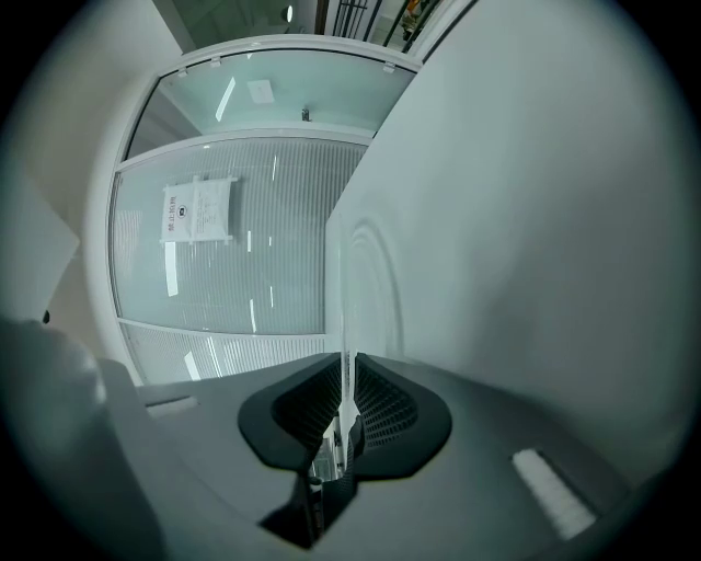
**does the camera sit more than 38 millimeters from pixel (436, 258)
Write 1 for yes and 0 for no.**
1

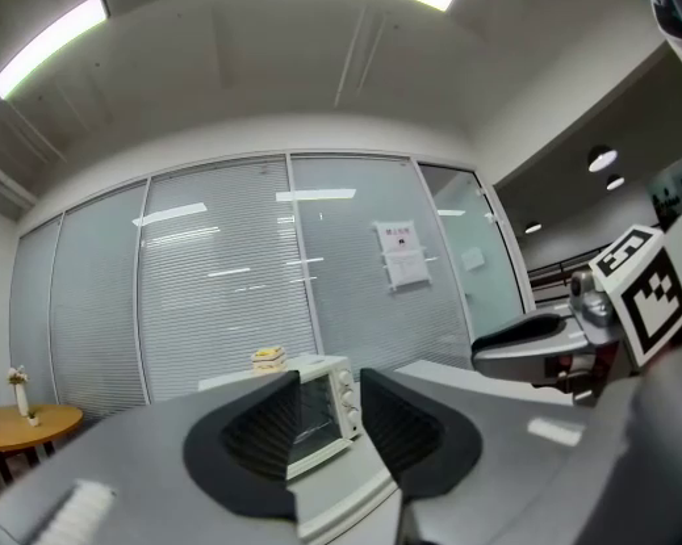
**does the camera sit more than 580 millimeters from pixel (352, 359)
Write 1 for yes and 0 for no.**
1

